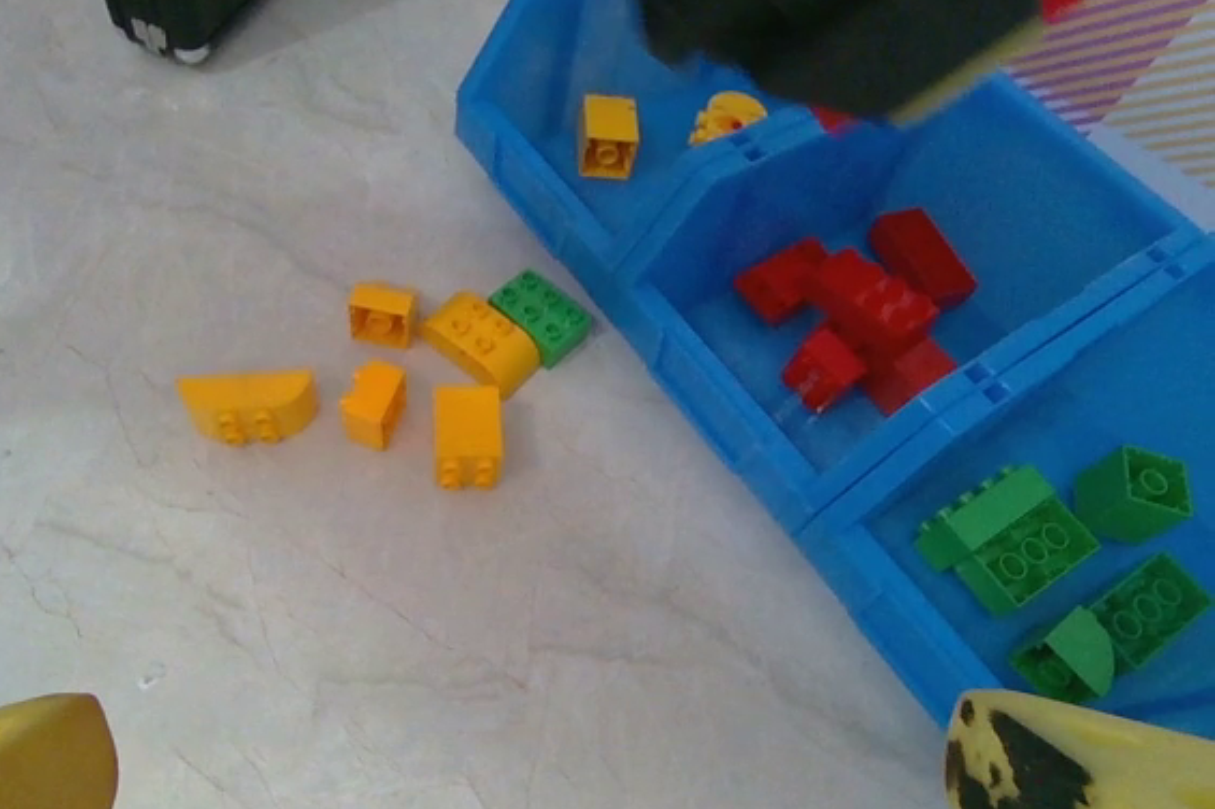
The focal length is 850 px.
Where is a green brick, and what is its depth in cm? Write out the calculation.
Position in the image: (530, 300)
Opposite edges: (514, 279), (574, 347)
Apparent span = √((574 − 514)² + (347 − 279)²) = 91 px
Actual span ≈ 5.1 cm
Distance = focal length × actual span ÷ apparent span = 850 × 5.1 ÷ 91 = 47.6 cm
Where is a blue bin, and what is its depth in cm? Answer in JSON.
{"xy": [1125, 379], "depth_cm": 45.1}
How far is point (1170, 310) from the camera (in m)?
0.420
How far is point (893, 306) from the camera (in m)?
0.439
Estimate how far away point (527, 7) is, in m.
0.446
